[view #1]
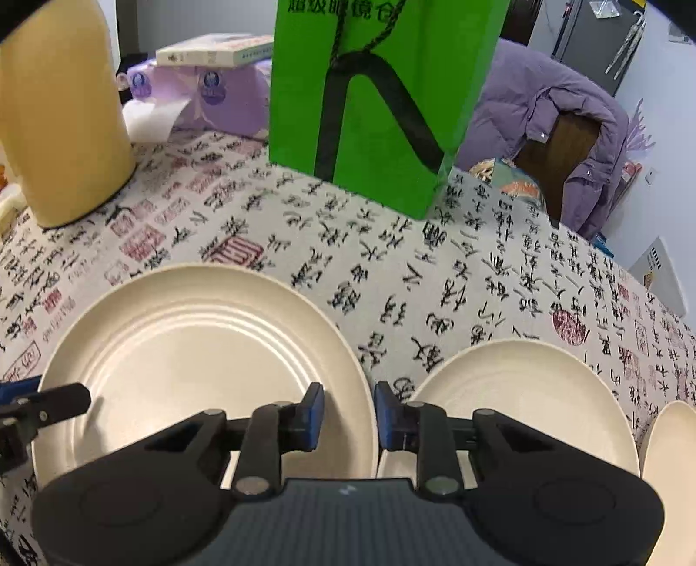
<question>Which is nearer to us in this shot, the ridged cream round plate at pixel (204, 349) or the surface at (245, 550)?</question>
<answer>The surface at (245, 550)</answer>
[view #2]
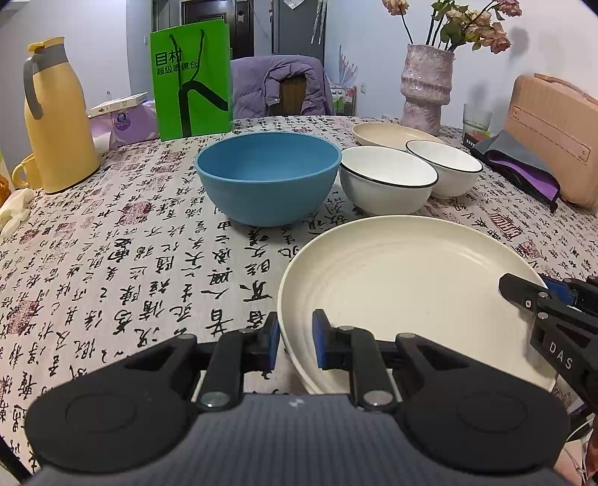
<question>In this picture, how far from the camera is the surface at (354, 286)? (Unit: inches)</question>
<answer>~8.1 in</answer>
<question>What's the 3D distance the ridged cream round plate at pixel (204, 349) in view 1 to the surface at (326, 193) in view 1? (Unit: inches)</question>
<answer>~7.3 in</answer>
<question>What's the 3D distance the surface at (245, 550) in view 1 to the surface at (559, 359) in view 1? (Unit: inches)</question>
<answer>~8.6 in</answer>
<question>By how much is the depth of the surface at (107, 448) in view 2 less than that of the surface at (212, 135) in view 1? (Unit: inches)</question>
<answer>11.7 in</answer>
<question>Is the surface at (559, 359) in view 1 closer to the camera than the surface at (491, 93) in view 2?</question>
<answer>Yep</answer>
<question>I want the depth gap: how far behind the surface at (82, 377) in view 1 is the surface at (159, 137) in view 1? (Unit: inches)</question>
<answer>~6.0 in</answer>
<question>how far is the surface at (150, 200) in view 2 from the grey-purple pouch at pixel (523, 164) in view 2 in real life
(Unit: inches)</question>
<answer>~26.0 in</answer>
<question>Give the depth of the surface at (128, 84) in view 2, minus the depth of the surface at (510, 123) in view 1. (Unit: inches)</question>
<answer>52.8 in</answer>
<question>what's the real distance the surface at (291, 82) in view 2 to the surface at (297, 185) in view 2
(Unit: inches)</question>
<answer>~45.1 in</answer>
